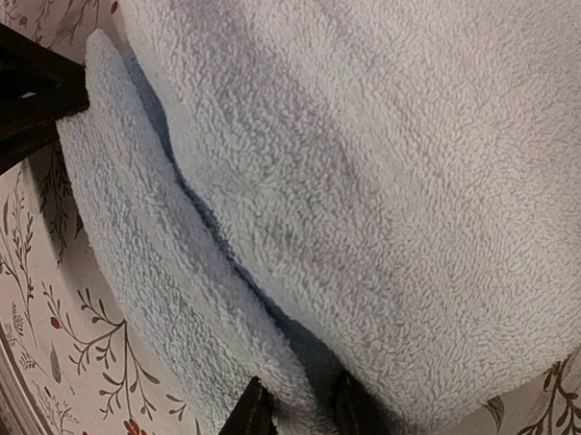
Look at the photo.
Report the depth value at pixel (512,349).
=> 7.0 cm
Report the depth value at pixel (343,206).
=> 8.5 cm
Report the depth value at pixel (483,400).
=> 7.9 cm
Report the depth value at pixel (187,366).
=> 9.6 cm
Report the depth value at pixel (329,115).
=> 8.5 cm
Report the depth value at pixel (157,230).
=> 9.4 cm
